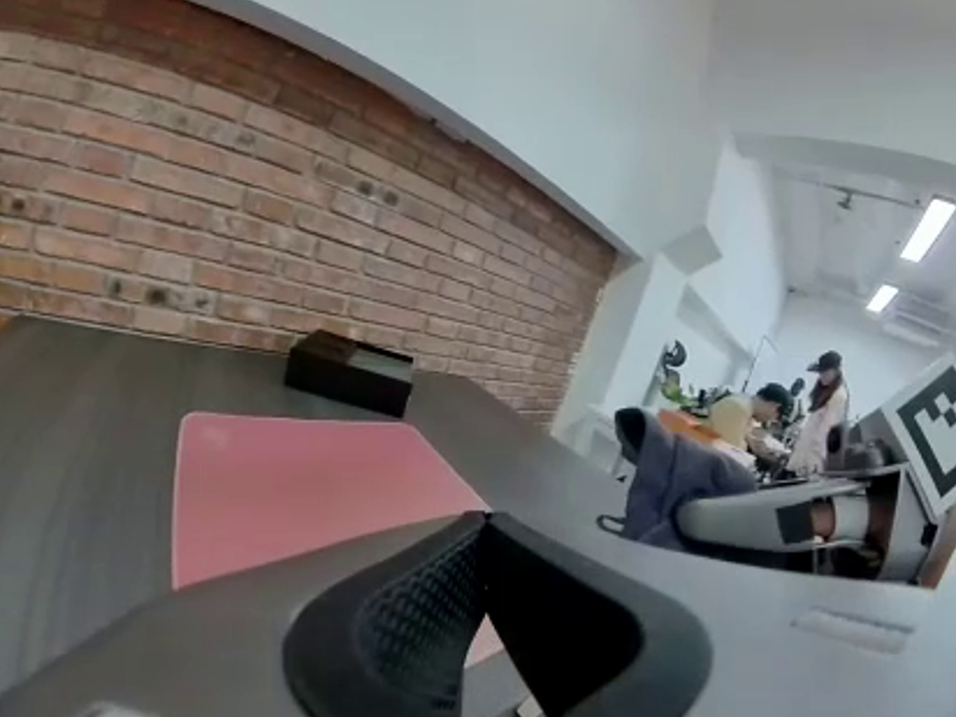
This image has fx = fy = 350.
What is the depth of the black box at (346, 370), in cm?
68.1
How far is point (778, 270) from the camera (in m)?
3.438
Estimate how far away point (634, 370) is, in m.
1.535
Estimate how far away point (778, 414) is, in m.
1.677
